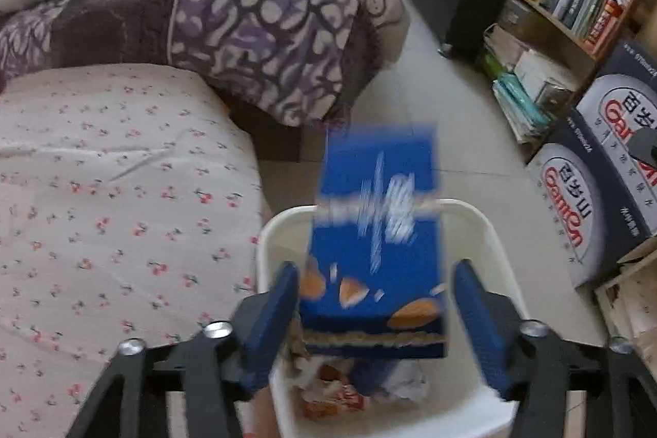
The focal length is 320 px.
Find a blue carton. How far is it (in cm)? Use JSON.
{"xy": [372, 289], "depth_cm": 10.8}
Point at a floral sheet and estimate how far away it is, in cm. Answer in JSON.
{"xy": [116, 182], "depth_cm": 22.2}
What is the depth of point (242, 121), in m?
0.53
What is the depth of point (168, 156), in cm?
25.5
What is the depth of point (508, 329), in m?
0.07
